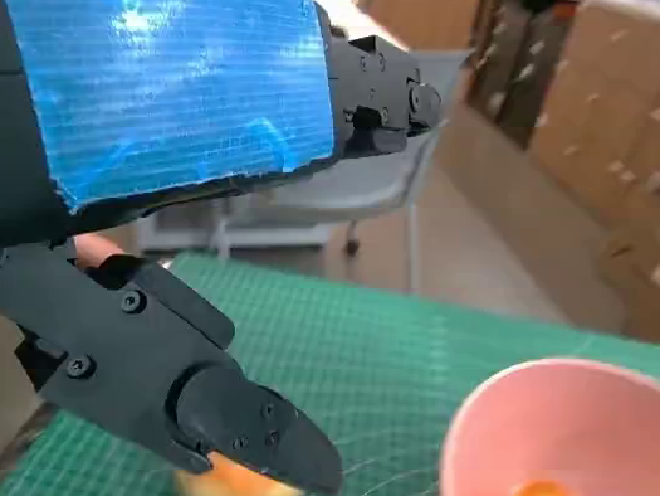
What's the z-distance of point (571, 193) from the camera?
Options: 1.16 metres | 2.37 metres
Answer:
2.37 metres
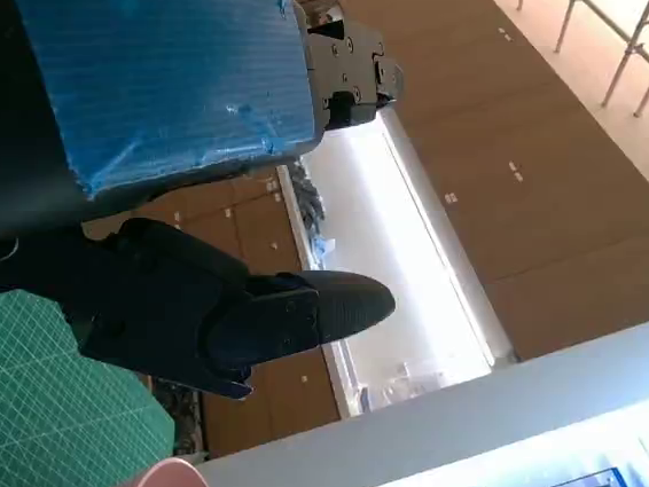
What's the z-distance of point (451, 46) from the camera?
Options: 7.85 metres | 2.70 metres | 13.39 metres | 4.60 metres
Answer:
2.70 metres
